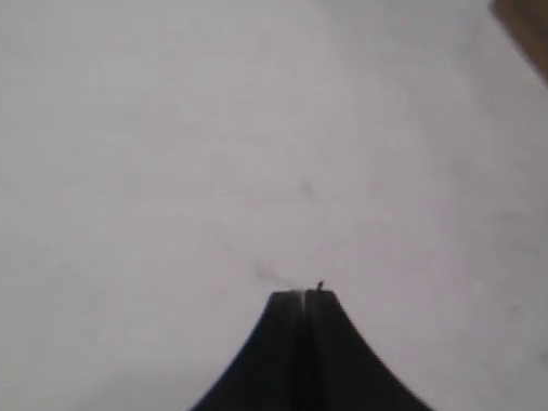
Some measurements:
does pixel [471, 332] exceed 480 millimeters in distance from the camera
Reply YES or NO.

NO

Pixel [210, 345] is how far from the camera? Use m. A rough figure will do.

0.22 meters

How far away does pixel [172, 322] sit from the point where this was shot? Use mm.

225 millimeters

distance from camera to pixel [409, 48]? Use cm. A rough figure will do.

43 centimeters

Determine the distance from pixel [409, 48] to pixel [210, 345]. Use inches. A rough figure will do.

12 inches

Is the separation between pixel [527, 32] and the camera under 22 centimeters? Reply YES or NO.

NO

